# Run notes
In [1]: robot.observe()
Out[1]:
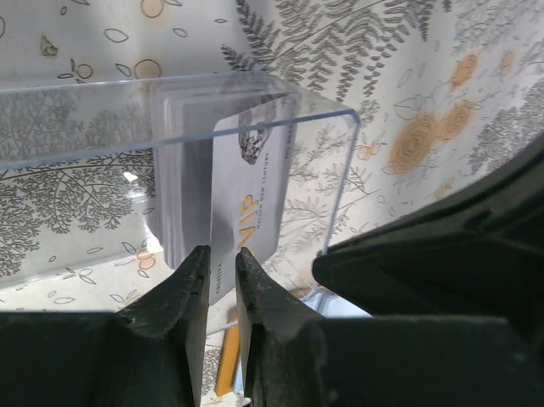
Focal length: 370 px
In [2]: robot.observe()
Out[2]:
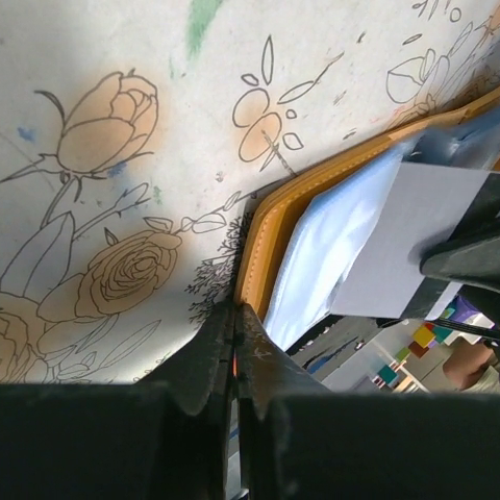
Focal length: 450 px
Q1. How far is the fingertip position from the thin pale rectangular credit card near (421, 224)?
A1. 8 cm.

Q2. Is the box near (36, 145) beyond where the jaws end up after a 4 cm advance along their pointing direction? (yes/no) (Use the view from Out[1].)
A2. No.

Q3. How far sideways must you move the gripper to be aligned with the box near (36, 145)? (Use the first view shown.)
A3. Left: 7 cm.

